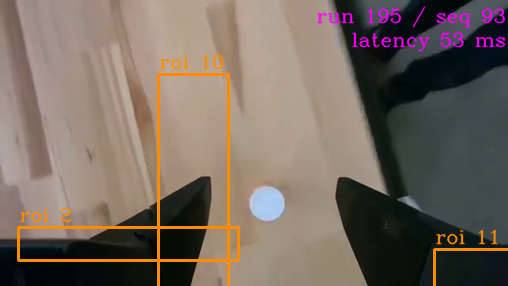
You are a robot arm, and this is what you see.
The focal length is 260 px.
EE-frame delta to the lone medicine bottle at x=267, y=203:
0 cm to the left, 6 cm down, 8 cm forward
